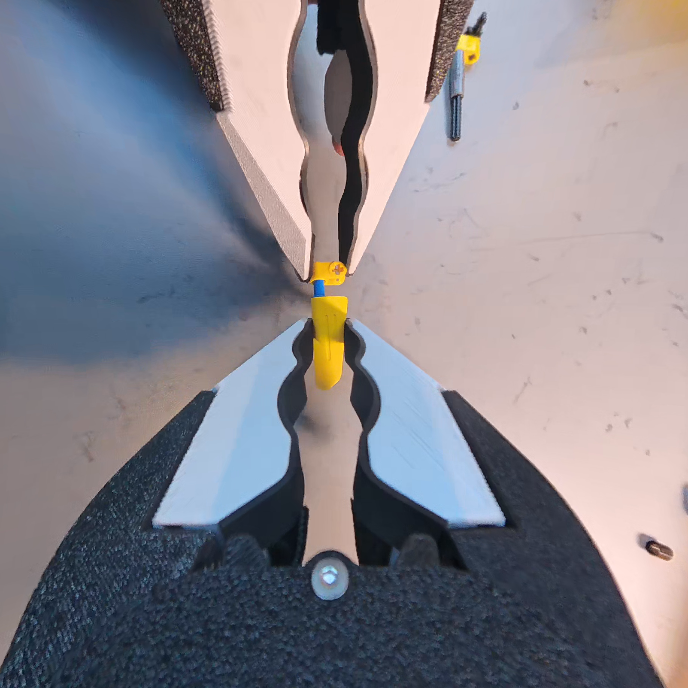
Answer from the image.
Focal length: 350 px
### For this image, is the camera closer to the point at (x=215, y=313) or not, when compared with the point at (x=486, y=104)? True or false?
true

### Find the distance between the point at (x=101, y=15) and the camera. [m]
0.161

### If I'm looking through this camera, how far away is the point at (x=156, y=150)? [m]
0.160

